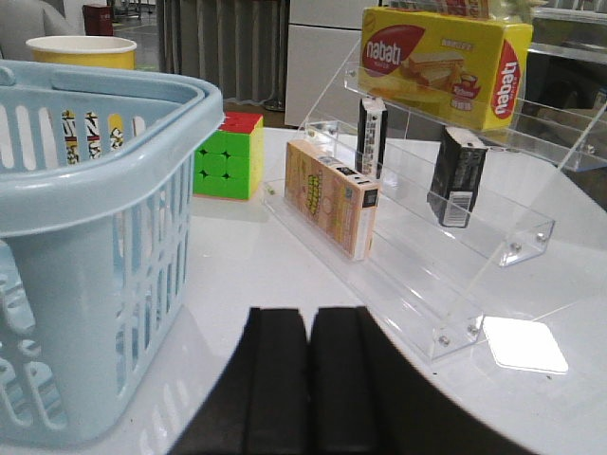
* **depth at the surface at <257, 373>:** 8.6cm
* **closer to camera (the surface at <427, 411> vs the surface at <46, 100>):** the surface at <427, 411>
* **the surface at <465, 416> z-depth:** 7.3cm
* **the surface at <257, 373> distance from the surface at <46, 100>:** 36.5cm
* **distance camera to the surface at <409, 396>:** 7.8cm
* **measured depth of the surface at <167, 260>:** 32.6cm
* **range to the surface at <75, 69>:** 36.8cm
